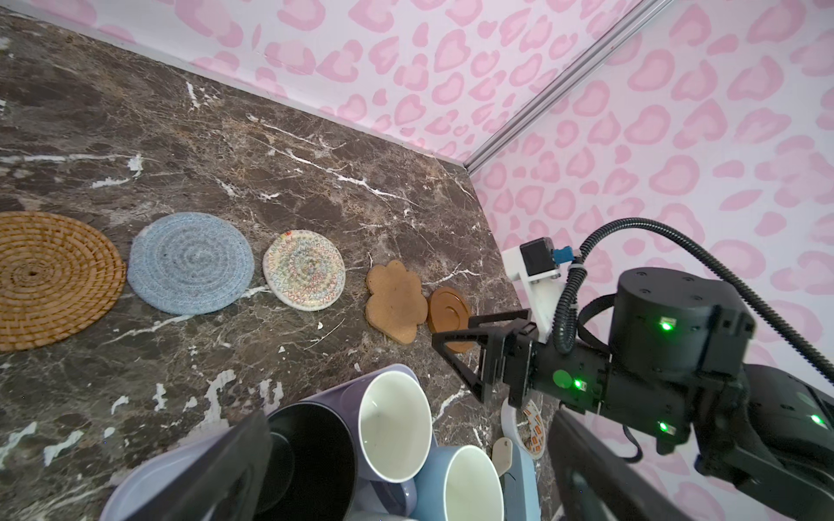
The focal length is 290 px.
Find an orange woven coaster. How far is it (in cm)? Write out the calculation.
Pixel: (62, 266)
Opposite edges: (62, 216), (62, 338)
Span in the image = 338 - 216 = 122 px
Physical span: about 10.0 cm
Depth = focal length * physical span / span in the image = 290 * 10.0 / 122 = 23.8 cm
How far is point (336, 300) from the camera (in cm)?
38.9
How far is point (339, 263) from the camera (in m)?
0.408
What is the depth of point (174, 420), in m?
0.247
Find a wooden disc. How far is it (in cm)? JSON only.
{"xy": [450, 313], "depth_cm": 51.2}
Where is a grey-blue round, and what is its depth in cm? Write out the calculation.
Pixel: (192, 263)
Opposite edges: (190, 212), (190, 314)
Span in the image = 314 - 212 = 102 px
Physical span: about 10.5 cm
Depth = focal length * physical span / span in the image = 290 * 10.5 / 102 = 29.9 cm
